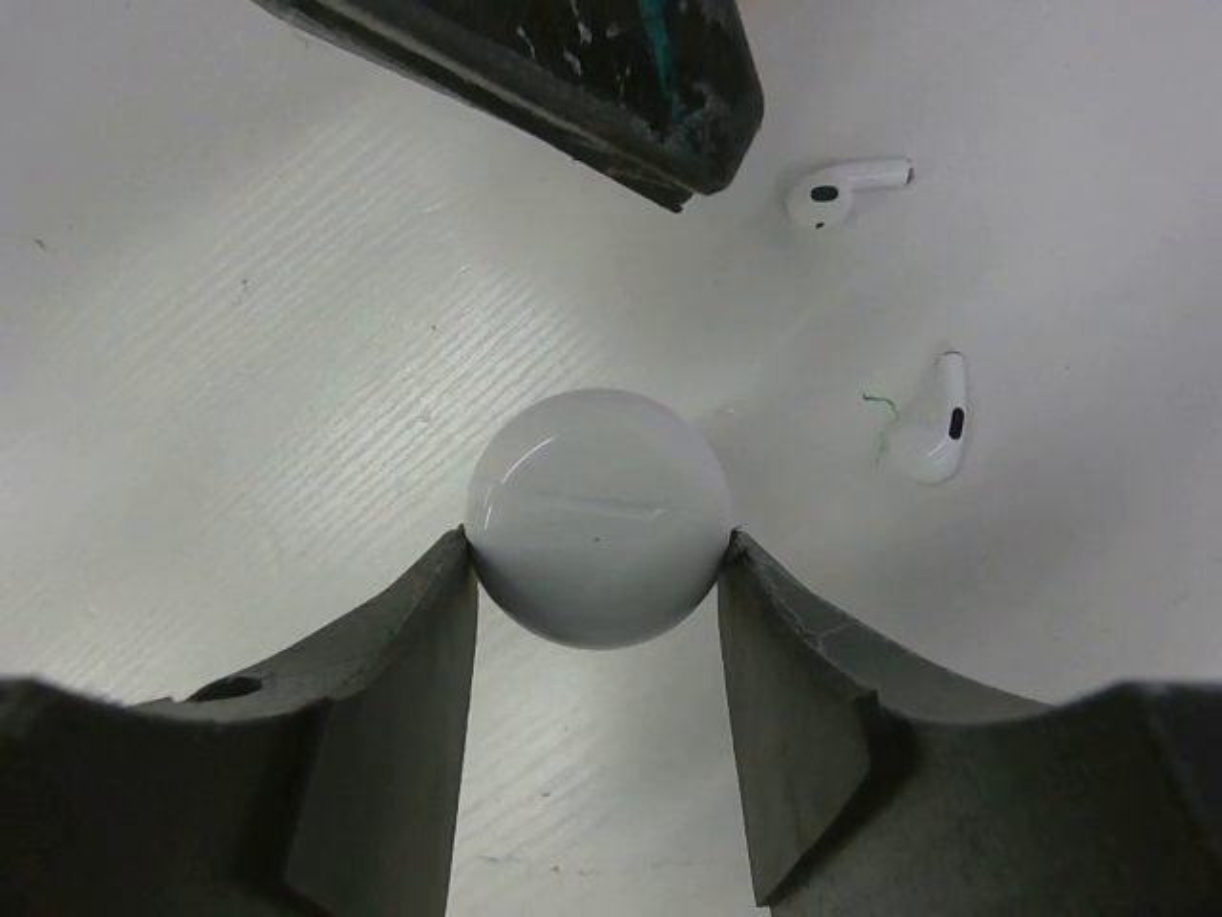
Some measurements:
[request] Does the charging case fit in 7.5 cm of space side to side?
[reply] yes
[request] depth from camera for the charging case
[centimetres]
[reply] about 13.0 cm
